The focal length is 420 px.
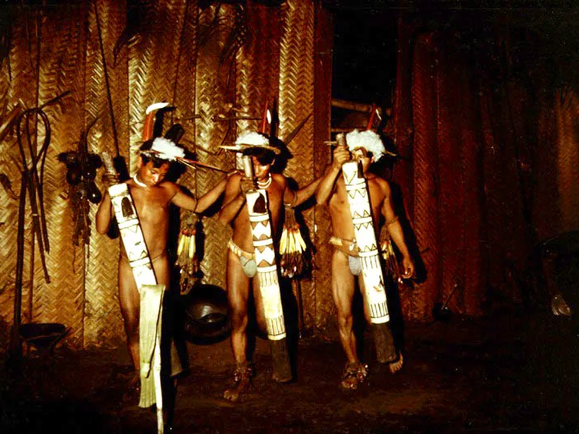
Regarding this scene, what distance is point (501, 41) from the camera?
6.45 meters

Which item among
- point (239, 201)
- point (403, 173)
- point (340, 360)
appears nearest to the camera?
point (239, 201)

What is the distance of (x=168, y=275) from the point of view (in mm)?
4380

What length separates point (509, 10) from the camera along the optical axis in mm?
6294

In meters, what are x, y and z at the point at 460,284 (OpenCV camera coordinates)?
(2.56, 1.00, 6.21)

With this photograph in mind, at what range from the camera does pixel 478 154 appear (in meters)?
6.29

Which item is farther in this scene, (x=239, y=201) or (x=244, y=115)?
(x=244, y=115)

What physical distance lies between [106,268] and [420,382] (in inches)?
156

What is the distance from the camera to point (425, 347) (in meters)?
5.41

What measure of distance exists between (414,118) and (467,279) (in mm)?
2539

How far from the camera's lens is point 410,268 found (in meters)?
4.72

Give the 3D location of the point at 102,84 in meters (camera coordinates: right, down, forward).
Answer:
(-2.31, -1.64, 5.15)

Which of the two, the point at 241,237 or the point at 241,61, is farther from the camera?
the point at 241,61

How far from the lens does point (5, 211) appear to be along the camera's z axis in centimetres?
495

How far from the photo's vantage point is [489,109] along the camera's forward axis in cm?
632

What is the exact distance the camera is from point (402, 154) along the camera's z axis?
6.02m

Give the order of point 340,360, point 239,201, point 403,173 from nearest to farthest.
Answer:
1. point 239,201
2. point 340,360
3. point 403,173

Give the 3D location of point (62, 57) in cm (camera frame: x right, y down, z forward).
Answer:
(-277, -195, 508)

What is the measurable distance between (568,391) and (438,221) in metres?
2.65

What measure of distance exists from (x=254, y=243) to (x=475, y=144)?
4.02 metres

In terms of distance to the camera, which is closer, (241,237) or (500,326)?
(241,237)

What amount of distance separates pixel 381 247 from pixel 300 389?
72.1 inches

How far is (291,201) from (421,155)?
8.20 ft
